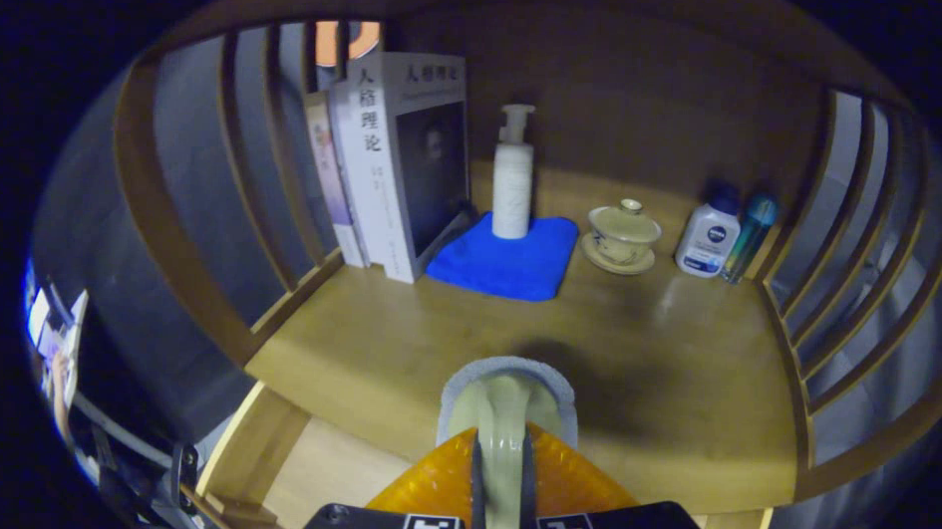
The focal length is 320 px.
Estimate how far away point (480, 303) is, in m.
0.32
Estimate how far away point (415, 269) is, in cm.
33.2
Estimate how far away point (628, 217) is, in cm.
32.4
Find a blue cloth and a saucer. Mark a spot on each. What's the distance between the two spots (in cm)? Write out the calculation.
Blue cloth: at (508, 269), depth ≈ 32.2 cm
Saucer: at (632, 269), depth ≈ 34.3 cm
Difference across the image ≈ 14.0 cm
Depth difference = 34.3 - 32.2 = 2.1 cm
Straight-line distance = √(difference across the image² + depth difference²) = √(14.0² + 2.1²) = 14.2 cm
